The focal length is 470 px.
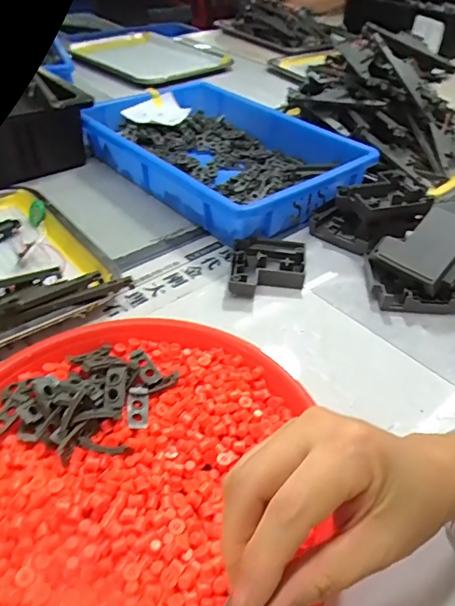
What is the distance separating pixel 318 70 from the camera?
0.726 m

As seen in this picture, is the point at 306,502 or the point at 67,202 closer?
the point at 306,502

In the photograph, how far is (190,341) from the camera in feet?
1.239

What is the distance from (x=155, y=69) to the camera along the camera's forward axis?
112.9 cm

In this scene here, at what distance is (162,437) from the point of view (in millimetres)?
305

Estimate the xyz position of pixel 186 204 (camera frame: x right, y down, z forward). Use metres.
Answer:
(-0.048, -0.115, 0.549)

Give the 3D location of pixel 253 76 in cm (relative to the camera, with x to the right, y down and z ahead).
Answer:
(5.9, -50.7, 104.2)

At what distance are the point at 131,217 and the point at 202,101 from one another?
12.48 inches

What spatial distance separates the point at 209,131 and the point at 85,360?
1.636 ft

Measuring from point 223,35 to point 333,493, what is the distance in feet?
4.594

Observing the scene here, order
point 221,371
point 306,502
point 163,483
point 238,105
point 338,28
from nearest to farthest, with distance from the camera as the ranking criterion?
point 306,502
point 163,483
point 221,371
point 238,105
point 338,28

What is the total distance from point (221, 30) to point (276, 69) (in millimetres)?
406

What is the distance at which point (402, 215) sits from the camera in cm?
48.4

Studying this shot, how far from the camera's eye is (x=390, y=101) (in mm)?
640

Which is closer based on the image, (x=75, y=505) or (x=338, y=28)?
(x=75, y=505)

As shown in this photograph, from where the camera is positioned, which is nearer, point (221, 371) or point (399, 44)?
point (221, 371)

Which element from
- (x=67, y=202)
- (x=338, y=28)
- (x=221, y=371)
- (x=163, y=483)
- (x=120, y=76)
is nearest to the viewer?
(x=163, y=483)

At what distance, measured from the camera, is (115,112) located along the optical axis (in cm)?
69.7

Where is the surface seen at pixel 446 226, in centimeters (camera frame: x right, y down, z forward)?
(20.6, -7.2, 44.0)

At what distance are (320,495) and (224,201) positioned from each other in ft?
1.149

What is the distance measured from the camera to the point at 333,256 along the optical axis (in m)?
0.514

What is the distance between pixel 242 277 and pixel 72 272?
17.2 cm

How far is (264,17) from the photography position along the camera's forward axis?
119.6cm
